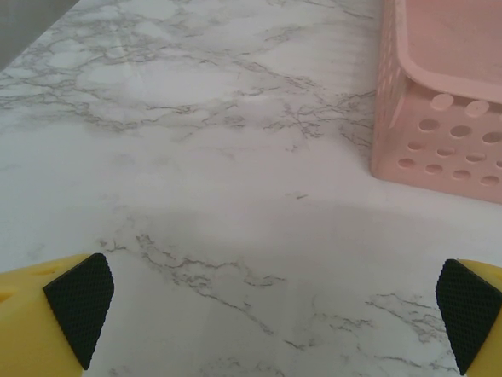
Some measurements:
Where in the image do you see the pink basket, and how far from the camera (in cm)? column 464, row 87, 13.0 cm
